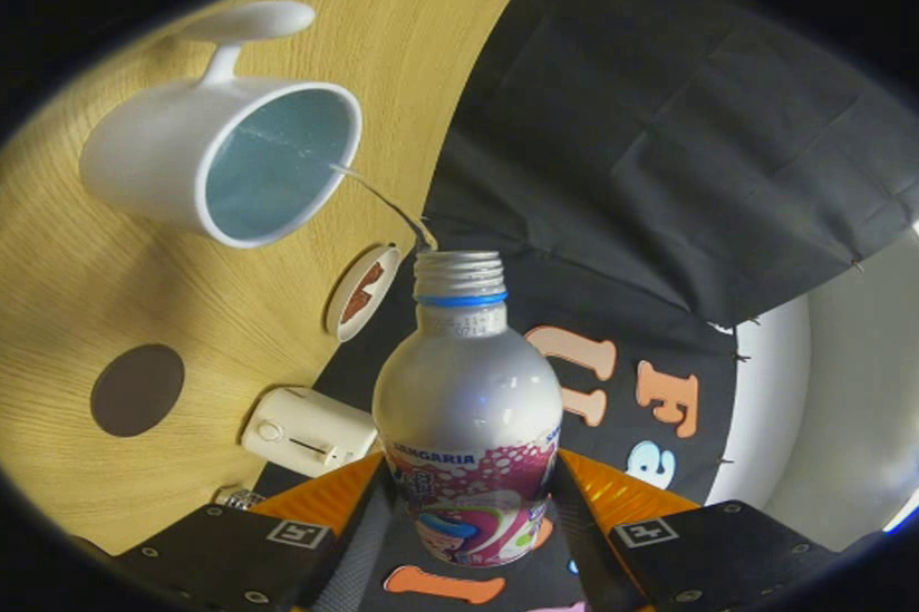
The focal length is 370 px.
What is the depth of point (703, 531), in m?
0.066
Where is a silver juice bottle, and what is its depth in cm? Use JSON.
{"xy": [466, 387], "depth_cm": 10.3}
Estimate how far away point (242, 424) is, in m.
0.404
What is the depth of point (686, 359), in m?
0.990
